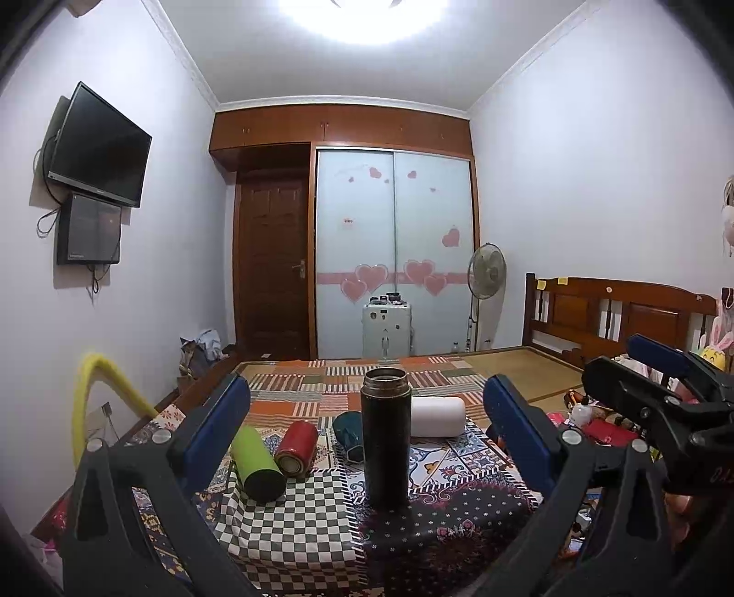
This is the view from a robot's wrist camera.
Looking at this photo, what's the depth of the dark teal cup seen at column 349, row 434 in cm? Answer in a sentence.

As far as I can tell, the dark teal cup seen at column 349, row 434 is 45 cm from the camera.

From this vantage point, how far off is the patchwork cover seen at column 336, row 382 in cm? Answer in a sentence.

Measured from the camera, the patchwork cover seen at column 336, row 382 is 129 cm away.

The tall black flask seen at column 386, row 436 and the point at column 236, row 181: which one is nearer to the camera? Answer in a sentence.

When the tall black flask seen at column 386, row 436 and the point at column 236, row 181 are compared by distance to the camera, the closer is the tall black flask seen at column 386, row 436.

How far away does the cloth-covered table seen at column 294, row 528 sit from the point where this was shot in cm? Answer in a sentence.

The cloth-covered table seen at column 294, row 528 sits 27 cm from the camera.

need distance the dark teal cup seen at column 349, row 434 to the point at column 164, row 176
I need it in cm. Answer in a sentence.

Measured in 3D, the distance from the dark teal cup seen at column 349, row 434 to the point at column 164, row 176 is 198 cm.

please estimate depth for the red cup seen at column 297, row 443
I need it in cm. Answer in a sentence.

As far as I can tell, the red cup seen at column 297, row 443 is 41 cm from the camera.

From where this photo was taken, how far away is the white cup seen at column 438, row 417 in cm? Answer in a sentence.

The camera is separated from the white cup seen at column 438, row 417 by 49 cm.

